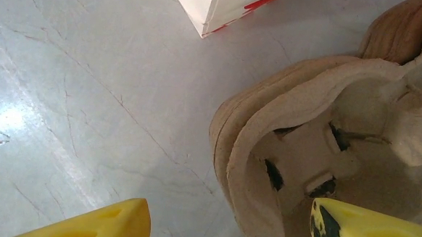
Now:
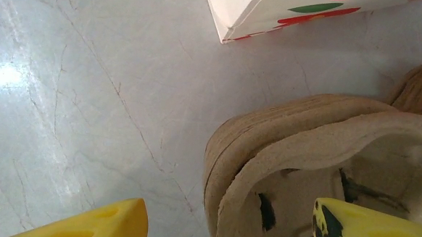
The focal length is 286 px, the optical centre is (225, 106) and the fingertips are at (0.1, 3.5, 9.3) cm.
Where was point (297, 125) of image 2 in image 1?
[278, 91]
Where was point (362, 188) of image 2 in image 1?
[351, 135]
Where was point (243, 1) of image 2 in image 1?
[206, 1]
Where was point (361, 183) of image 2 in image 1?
[349, 130]
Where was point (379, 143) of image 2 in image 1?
[352, 91]
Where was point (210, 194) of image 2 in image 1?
[219, 167]
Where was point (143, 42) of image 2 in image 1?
[132, 53]
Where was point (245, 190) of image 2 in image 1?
[245, 153]
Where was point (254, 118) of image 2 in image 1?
[242, 95]
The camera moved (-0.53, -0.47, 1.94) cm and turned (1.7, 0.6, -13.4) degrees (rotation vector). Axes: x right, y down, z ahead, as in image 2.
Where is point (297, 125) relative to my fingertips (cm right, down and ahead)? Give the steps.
Match in image 1: (278, 91)
Lens distortion: small
With the camera's turn undone = (278, 91) rotated by (-1.7, -0.6, 13.4) degrees = (276, 112)
Disparity in x = 276 − 297 = -21 px
Pixels from centre = 276 − 225 = 51 px
Depth = (focal length × move right − pixels from centre × move ahead) / disparity = (286 × (-0.53) − 51 × 1.94) / (-21) = (-151.58 − 98.94) / (-21) = -250.52 / (-21) = 11.9 cm
Right of the camera = (x − centre x) × depth / focal length = (297 − 225) × 11.9 / 286 = 3.0 cm
Down from the camera = (y − centre y) × depth / focal length = (125 − 106) × 11.9 / 286 = 0.8 cm
Offset = (right, down, depth) − fingertips = (3.0, 0.8, 11.9) − (0.1, 3.5, 9.3) = (2.9, -2.7, 2.6) cm
If I closed now, would that point be between the fingertips? no
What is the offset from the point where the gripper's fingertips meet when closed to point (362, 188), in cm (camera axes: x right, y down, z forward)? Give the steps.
Match in image 1: (351, 135)
Lens distortion: small
With the camera's turn undone = (351, 135) rotated by (-1.7, -0.6, 13.4) degrees = (337, 172)
Disparity in x = 337 − 362 = -25 px
Pixels from centre = 337 − 225 = 112 px
Depth = (focal length × move right − pixels from centre × move ahead) / disparity = (286 × (-0.53) − 112 × 1.94) / (-25) = (-151.58 − 217.28) / (-25) = -368.86 / (-25) = 14.8 cm
Right of the camera = (x − centre x) × depth / focal length = (362 − 225) × 14.8 / 286 = 7.1 cm
Down from the camera = (y − centre y) × depth / focal length = (188 − 106) × 14.8 / 286 = 4.2 cm
Offset = (right, down, depth) − fingertips = (7.1, 4.2, 14.8) − (0.1, 3.5, 9.3) = (7.0, 0.7, 5.5) cm
If I closed now, would that point be between the fingertips? no
